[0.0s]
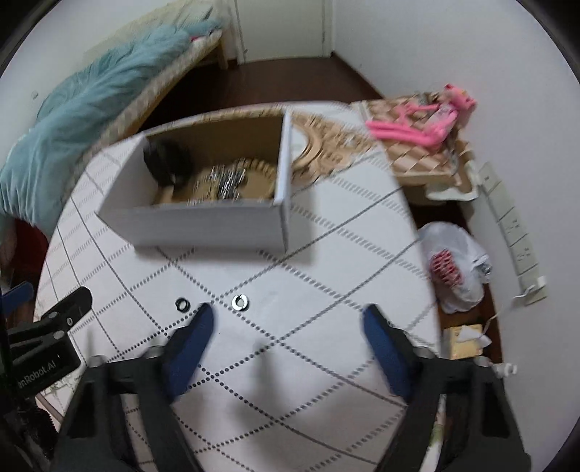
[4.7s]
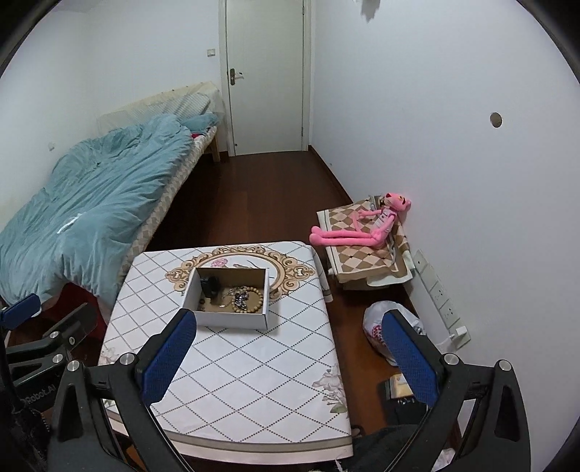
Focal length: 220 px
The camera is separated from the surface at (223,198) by 170.7 centimetres.
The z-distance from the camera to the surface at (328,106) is 162.0 centimetres.
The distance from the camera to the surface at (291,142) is 239.2 centimetres.
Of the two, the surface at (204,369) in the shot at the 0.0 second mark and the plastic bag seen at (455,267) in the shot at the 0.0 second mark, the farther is the plastic bag seen at (455,267) in the shot at the 0.0 second mark.
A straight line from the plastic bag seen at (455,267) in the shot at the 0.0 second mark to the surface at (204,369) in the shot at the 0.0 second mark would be 56.4 centimetres long.
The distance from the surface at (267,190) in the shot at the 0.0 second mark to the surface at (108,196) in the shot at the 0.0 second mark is 16.9 centimetres.
